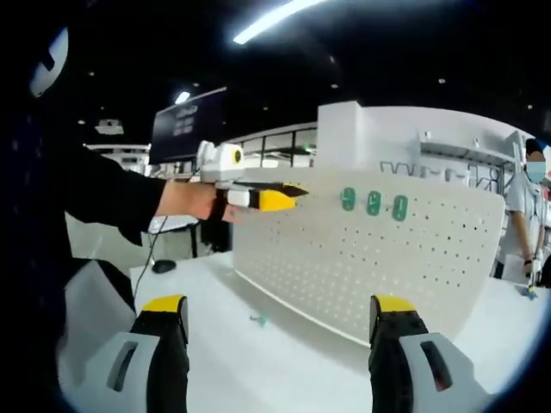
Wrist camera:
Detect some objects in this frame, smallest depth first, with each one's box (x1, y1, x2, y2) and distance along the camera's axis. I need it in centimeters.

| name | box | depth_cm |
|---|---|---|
| small green plastic piece | [393, 195, 408, 222] | 26.6 |
| small green plastic piece | [367, 191, 381, 216] | 30.2 |
| white pegboard | [233, 168, 505, 344] | 32.8 |
| small green plastic piece | [341, 187, 356, 212] | 33.6 |
| black computer mouse | [152, 260, 176, 274] | 52.7 |
| black wall-mounted screen | [150, 91, 225, 164] | 76.8 |

